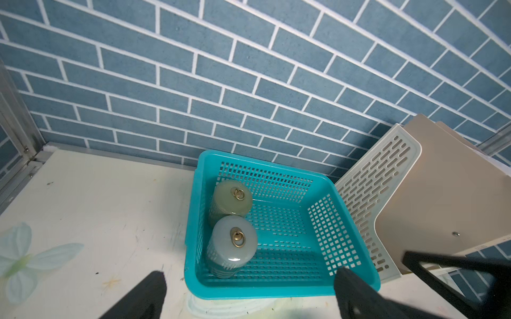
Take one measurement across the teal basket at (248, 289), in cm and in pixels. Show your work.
True span ≈ 25.8 cm
Edge pixels: (279, 165), (282, 297)
Apparent span = √((282 - 279)² + (297 - 165)²) = 132 px
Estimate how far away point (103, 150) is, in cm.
44.5
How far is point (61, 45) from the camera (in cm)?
29.6
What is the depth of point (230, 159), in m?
0.403
